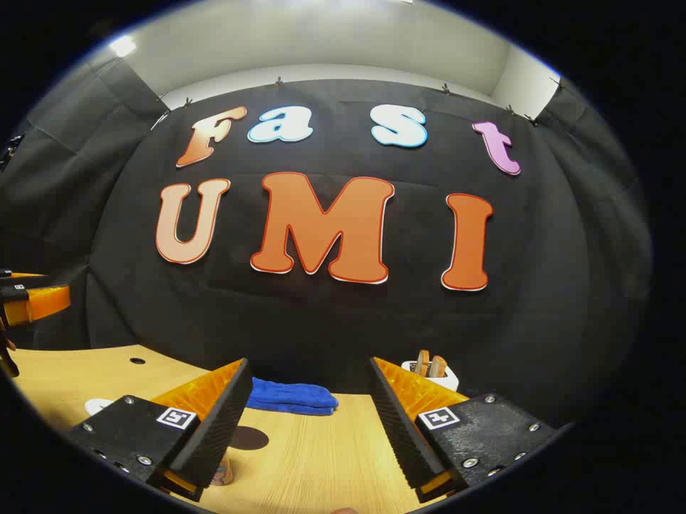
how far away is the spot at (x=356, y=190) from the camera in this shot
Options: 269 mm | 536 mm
536 mm
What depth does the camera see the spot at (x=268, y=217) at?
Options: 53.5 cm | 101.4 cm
53.5 cm
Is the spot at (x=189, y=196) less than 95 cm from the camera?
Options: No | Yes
Yes
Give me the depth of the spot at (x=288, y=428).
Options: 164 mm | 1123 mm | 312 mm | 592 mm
312 mm
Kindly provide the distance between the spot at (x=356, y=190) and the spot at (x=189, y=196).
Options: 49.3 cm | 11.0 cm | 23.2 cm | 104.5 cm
49.3 cm
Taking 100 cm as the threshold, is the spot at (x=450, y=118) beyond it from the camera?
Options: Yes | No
No
